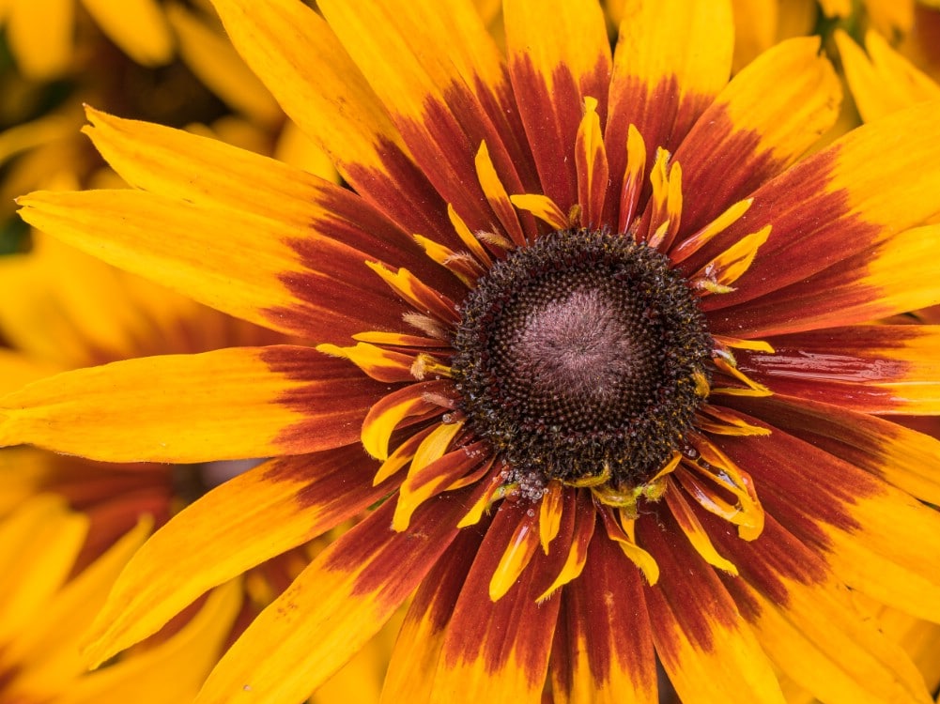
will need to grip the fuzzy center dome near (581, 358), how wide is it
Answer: 20 mm
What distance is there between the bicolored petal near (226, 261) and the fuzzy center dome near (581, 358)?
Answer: 28 mm
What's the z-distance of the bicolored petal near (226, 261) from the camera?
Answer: 131 mm
